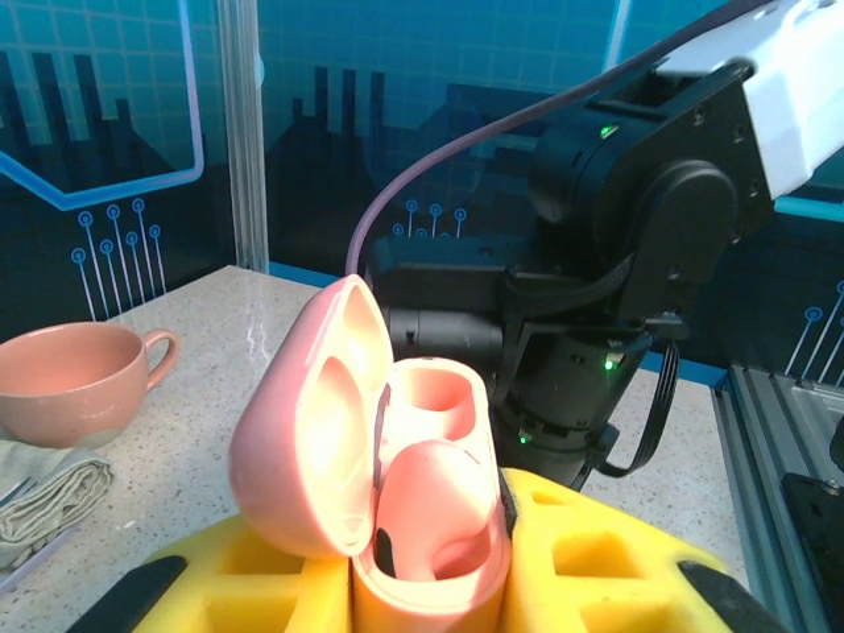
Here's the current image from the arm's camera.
Question: Width of the pink earbud please. Give it in centimeters.
Answer: 1.8 cm

Question: Not the pixel distance, the real one: how far is the salmon-pink charging case at 303,447 from the pink earbud at 438,493 (centimeters)?
Answer: 2.0 cm

